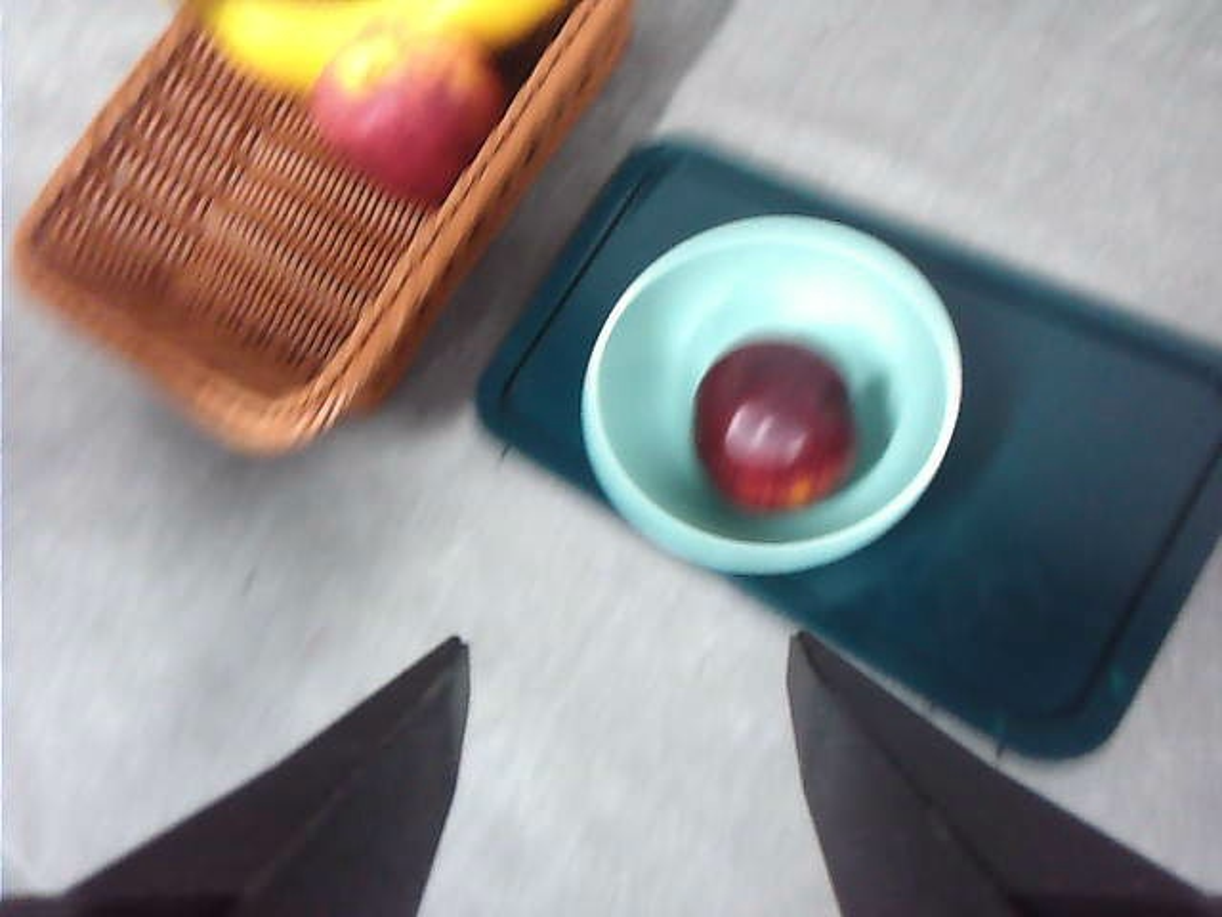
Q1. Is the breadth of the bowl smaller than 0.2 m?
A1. Yes.

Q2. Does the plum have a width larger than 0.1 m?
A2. No.

